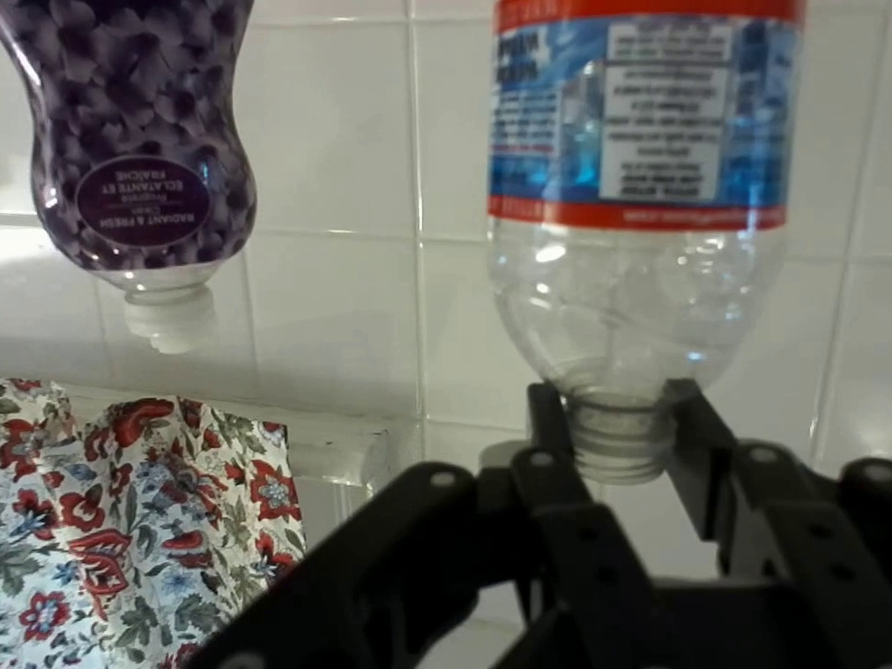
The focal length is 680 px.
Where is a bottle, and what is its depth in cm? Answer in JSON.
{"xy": [641, 94], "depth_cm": 11.1}
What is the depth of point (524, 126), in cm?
12.2
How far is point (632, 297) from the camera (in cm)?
12.5
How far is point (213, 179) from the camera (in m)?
0.220
